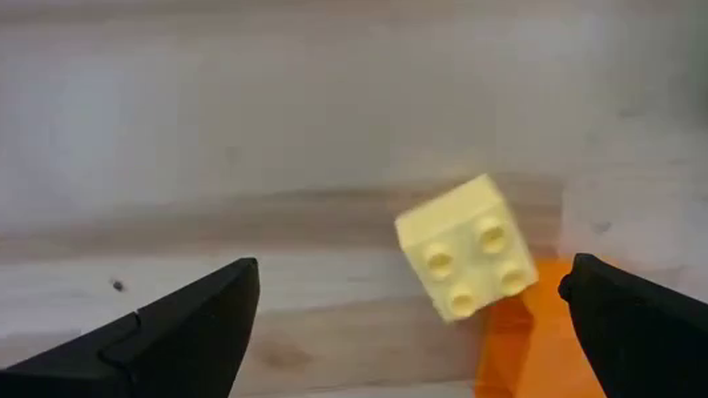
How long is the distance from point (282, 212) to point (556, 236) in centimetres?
9.1

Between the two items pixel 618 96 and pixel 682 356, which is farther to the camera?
pixel 618 96

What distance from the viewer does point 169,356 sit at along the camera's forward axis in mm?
70

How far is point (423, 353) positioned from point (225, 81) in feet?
0.383

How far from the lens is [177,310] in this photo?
0.253 feet

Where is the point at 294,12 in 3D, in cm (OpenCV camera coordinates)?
(-1.5, -4.8, 11.2)

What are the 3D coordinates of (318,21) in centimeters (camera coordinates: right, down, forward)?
(-0.9, -4.6, 11.3)

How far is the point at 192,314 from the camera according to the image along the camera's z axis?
7.6cm

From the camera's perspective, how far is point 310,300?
0.150 metres

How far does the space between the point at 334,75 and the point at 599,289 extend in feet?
0.274

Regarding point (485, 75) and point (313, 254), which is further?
point (313, 254)

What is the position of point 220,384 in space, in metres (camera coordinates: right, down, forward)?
(-0.027, 0.037, 0.087)

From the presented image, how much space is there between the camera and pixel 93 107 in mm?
121

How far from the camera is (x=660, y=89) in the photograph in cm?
12.2

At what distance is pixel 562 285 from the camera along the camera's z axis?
104 millimetres

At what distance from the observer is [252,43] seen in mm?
115

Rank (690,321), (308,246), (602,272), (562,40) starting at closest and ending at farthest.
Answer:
(690,321) < (602,272) < (562,40) < (308,246)

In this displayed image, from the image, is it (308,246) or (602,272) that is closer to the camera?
(602,272)

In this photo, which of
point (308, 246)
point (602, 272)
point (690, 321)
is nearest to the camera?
point (690, 321)

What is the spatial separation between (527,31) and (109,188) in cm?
12.8

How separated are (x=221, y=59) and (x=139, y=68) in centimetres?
2.2

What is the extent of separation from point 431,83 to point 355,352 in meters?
0.100

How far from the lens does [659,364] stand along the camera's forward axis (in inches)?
2.85
